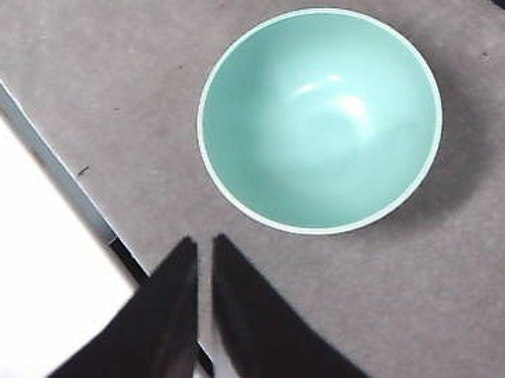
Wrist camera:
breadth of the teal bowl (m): 0.12
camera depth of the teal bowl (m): 0.37
